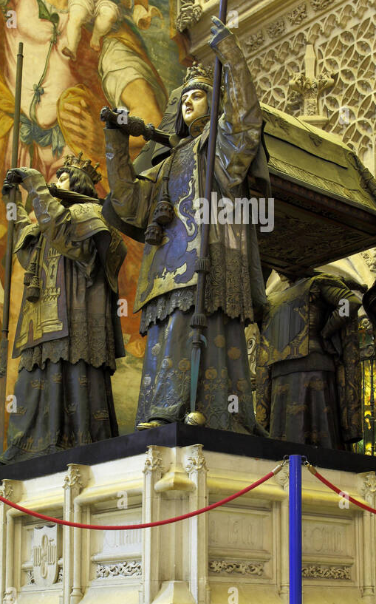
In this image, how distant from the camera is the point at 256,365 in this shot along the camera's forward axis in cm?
829

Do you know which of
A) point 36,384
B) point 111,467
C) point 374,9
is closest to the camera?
point 111,467

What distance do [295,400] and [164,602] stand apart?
311cm

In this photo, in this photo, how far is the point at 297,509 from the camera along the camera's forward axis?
484 centimetres

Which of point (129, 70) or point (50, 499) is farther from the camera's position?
point (129, 70)

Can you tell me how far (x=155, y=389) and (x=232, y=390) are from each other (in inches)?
16.7

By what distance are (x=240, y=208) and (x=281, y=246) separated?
1.70 meters

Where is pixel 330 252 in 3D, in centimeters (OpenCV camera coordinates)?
(105, -37, 821)

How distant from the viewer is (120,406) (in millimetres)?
12221

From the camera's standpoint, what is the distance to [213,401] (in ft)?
19.8

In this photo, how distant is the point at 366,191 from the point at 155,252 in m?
2.12

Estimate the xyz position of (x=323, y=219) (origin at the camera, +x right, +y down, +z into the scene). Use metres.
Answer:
(0.94, -0.57, 7.67)

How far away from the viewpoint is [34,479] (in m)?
6.20

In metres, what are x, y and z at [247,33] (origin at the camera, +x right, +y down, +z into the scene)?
(0.72, -3.22, 13.21)

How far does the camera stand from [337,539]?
19.4ft

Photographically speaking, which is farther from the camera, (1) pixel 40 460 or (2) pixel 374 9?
(2) pixel 374 9

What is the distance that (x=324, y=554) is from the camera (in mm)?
5793

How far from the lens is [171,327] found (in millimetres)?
6192

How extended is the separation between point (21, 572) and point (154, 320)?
1539 millimetres

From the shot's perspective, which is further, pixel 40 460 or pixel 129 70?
pixel 129 70

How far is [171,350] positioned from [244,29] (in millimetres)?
7949

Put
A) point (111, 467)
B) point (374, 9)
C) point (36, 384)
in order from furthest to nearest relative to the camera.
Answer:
point (374, 9)
point (36, 384)
point (111, 467)

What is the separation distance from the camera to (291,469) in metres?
5.10
